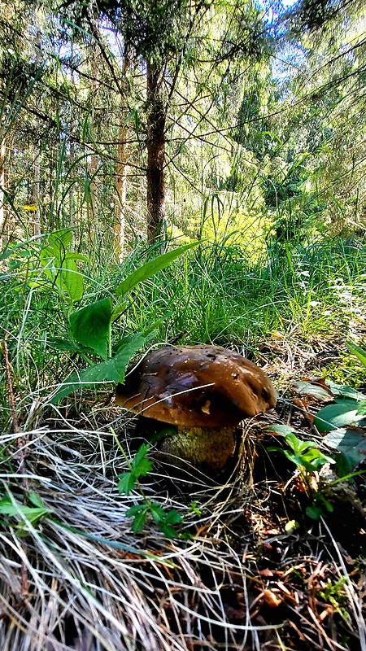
<question>the depth at the broad green leaf at (101, 370), in centimeters?</question>
<answer>32.6 cm</answer>
<question>the depth at the brown mushroom cap at (196, 386), in centimeters?</question>
<answer>30.5 cm</answer>
<question>the depth at the surface at (362, 513), in centimeters?</question>
<answer>28.4 cm</answer>
